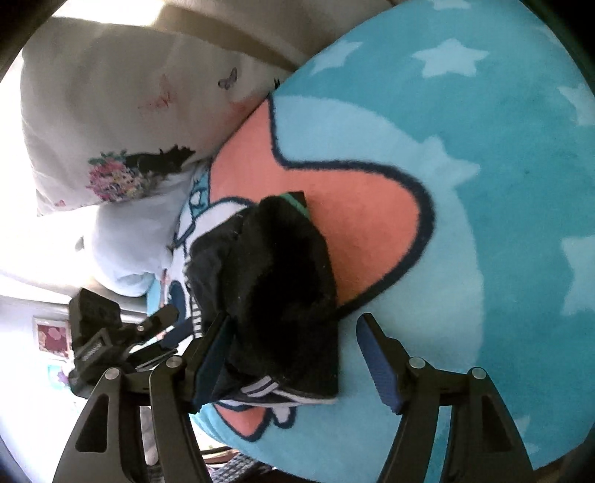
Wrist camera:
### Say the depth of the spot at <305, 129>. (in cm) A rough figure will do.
17 cm.

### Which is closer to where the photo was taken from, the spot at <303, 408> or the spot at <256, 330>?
The spot at <256, 330>.

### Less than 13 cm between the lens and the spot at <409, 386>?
Yes.

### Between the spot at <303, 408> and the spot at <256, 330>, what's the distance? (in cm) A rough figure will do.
8 cm.

